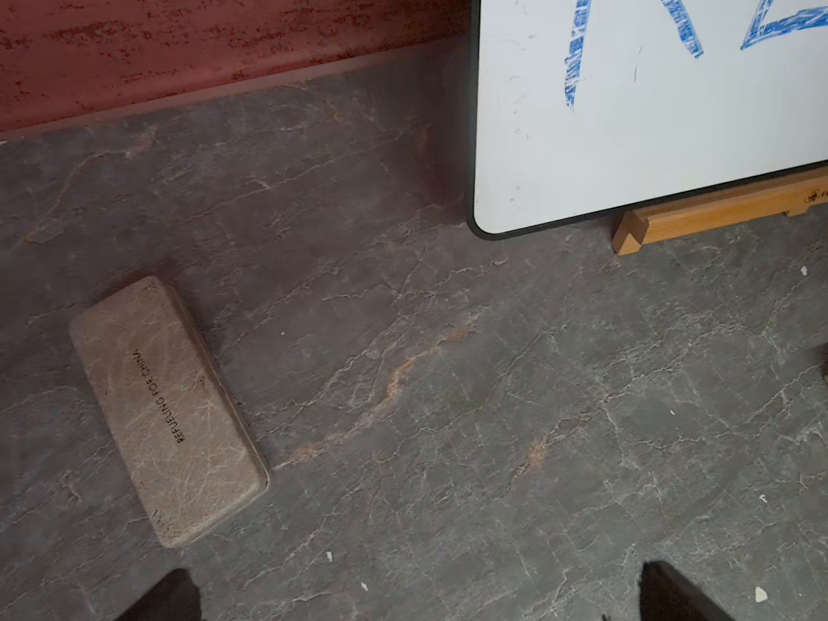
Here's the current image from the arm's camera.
Would 12cm of travel straight ahead put the fingertips further forward than the wooden stand at (791, 193)?
No
Which way, right or left, should the wooden stand at (791, 193) be shifted to be centred horizontally in the image?
Left
The gripper stays where it is. In which sideways direction in the picture should the whiteboard at (684, 65) be moved to line up with it?
Left
To reach the wooden stand at (791, 193) in this image, which way should the whiteboard at (684, 65) go vertically?
Down
